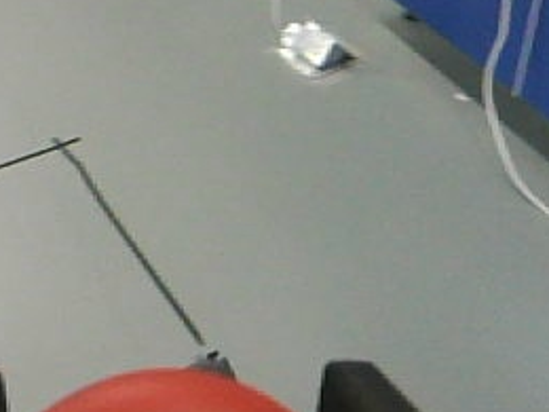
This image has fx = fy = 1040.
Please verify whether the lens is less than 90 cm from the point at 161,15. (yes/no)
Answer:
No.
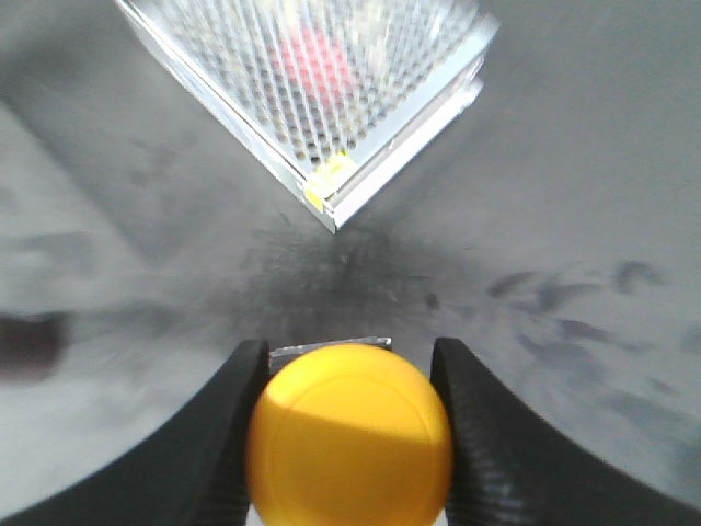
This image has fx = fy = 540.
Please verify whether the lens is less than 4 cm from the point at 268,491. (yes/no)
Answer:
No.
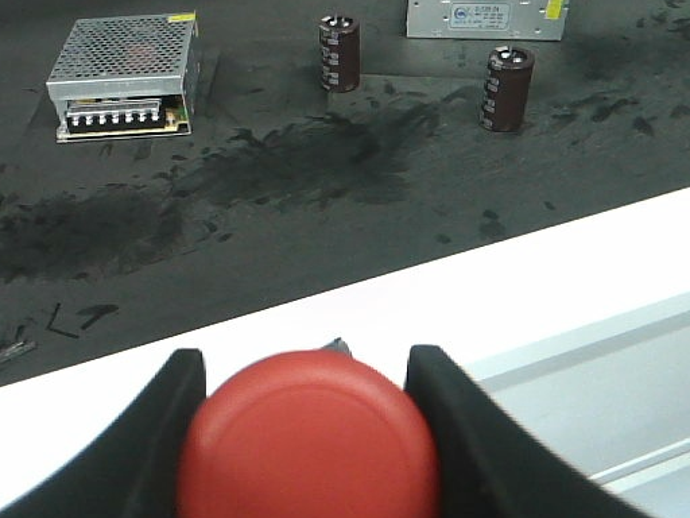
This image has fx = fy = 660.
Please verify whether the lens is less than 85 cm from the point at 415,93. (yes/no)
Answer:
Yes.
